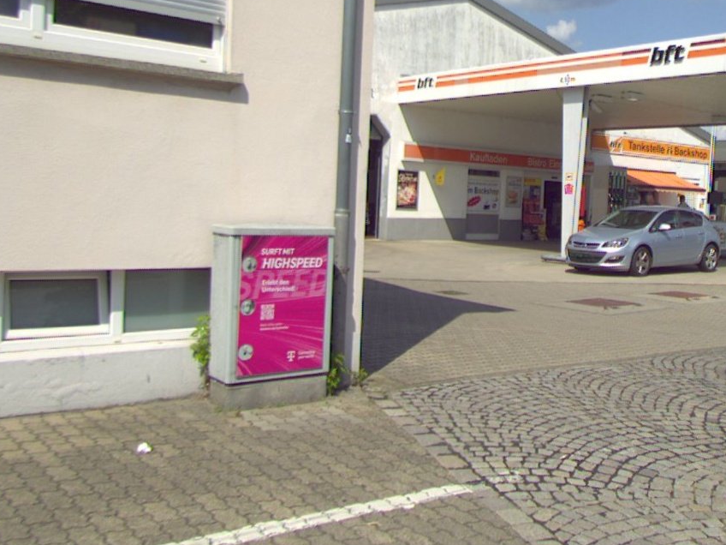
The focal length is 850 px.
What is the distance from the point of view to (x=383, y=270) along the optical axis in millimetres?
17875

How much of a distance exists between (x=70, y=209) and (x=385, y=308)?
6.03m

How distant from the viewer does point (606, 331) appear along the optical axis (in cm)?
962

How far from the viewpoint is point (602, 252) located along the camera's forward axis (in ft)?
56.8

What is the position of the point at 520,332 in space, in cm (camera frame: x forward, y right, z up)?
(926, 175, -64)

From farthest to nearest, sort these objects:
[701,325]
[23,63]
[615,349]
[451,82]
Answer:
1. [451,82]
2. [701,325]
3. [615,349]
4. [23,63]

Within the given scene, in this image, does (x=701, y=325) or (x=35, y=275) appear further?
(x=701, y=325)

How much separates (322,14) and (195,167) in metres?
1.43

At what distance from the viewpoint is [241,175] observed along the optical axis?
5.89 metres

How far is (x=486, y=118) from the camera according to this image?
2860 centimetres

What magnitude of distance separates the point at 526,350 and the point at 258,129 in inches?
142

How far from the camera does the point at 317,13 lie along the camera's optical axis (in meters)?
6.09

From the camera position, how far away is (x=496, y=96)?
78.4 feet

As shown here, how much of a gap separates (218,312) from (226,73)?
1504mm

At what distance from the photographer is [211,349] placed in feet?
19.1

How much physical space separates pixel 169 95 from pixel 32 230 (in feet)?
3.74

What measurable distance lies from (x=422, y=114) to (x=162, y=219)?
873 inches

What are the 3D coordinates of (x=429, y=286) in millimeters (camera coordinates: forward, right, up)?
(14627, 1163, -233)

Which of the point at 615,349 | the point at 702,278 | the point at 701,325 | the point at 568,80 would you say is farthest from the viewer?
the point at 568,80

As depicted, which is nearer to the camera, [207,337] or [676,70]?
[207,337]

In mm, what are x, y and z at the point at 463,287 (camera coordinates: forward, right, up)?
(14743, 1779, -246)

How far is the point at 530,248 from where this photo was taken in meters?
25.1

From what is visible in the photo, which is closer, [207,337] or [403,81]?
[207,337]
